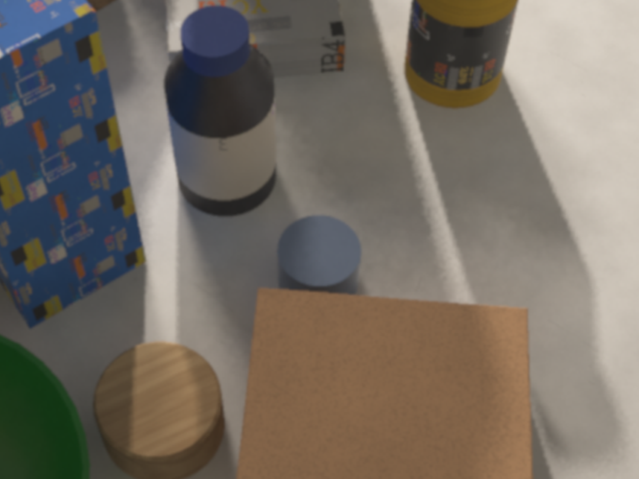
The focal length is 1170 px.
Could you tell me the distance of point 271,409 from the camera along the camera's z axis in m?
0.477

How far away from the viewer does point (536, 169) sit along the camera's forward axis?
1.957 ft

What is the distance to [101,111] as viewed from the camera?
458mm

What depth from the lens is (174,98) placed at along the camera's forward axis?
0.518 m

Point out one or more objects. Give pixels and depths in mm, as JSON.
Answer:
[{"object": "box", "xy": [0, 87], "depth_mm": 412}, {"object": "cylinder", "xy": [318, 256], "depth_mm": 535}, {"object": "bottle", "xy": [463, 8], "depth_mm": 555}]

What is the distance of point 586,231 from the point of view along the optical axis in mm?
577

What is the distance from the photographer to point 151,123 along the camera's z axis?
1.997 ft

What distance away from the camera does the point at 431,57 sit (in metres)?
0.590

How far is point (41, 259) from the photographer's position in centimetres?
50.6
